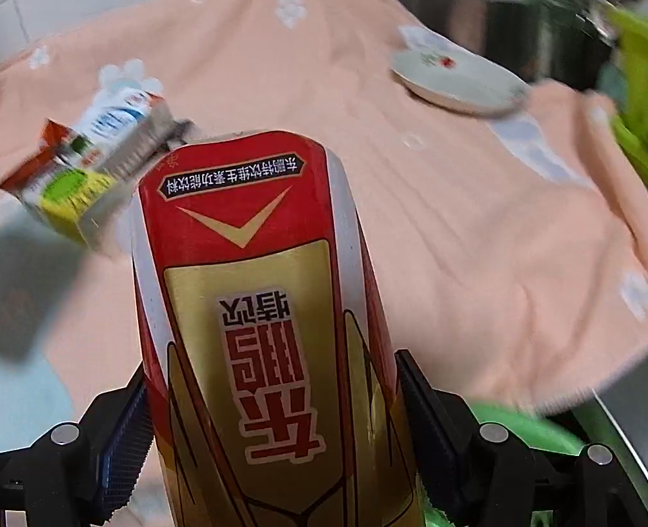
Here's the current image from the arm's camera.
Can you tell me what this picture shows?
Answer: A black gripper is around a red and gold container with upside-down Chinese writing, above a cloth-covered surface with a small dish and some colourful packaging on it.
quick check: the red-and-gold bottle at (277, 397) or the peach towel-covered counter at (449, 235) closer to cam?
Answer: the red-and-gold bottle
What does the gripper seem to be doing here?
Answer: Gripping a drink container
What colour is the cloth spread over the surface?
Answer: The cloth is a pale peach colour.
